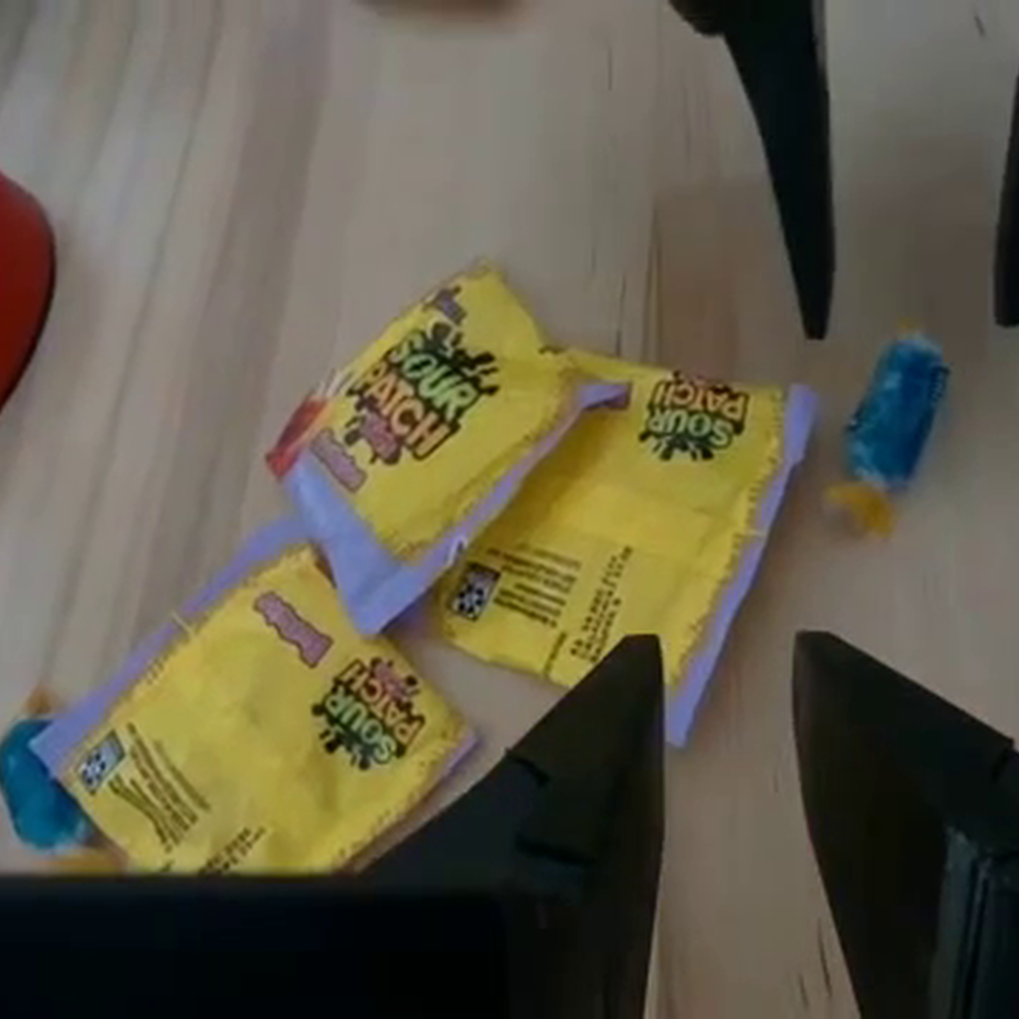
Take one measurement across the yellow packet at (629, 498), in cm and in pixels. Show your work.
Physical span ≈ 7.2 cm
Edge pixels: (554, 681), (681, 375)
Apparent span = √((681 − 554)² + (681 − 375)²) = 331 px
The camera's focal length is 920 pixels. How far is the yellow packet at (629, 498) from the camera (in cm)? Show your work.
Depth = focal length × physical span ÷ apparent span = 920 × 7.2 ÷ 331 = 20.0 cm
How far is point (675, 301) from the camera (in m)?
0.23
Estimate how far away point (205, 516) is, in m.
0.24
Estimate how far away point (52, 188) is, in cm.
31.5
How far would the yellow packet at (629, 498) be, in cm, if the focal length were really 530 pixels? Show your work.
Depth = focal length × physical span ÷ apparent span = 530 × 7.2 ÷ 331 = 11.5 cm
